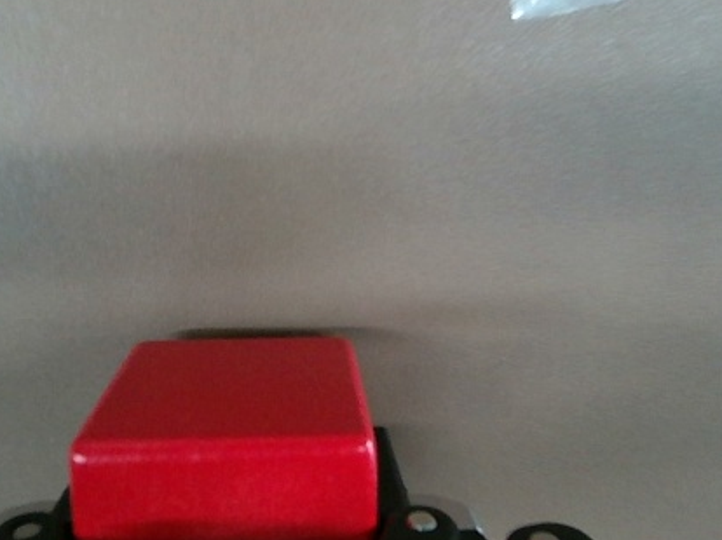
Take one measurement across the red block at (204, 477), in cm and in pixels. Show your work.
Real size: about 4.8 cm
Opposite edges: (72, 479), (375, 476)
Size in pixels = sqrt((375 - 72)^2 + (479 - 476)^2) = 303 px
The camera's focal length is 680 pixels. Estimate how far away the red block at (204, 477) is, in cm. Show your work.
Distance from the camera = focal length * real size / size in pixels = 680 * 4.8 / 303 = 10.8 cm
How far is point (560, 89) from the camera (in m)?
0.151
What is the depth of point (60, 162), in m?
0.158
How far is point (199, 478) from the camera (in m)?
0.107
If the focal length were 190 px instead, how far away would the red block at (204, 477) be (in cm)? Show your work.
Distance from the camera = focal length * real size / size in pixels = 190 * 4.8 / 303 = 3.0 cm
